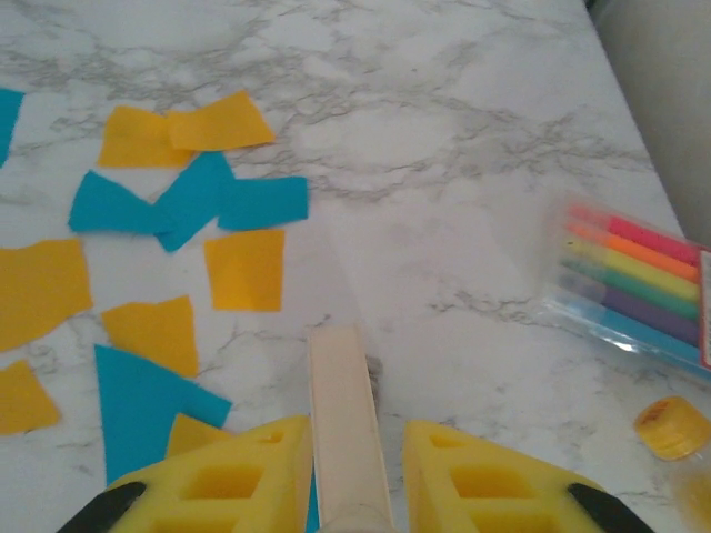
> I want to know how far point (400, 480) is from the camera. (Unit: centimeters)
Approximately 23.1 centimeters
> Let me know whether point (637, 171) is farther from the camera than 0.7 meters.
Nope
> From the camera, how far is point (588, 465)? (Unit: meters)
Approximately 0.246 meters
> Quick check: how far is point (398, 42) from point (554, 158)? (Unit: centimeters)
Approximately 15.9 centimeters
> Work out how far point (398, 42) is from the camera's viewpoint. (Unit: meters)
Approximately 0.362 meters
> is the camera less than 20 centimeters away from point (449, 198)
Nope
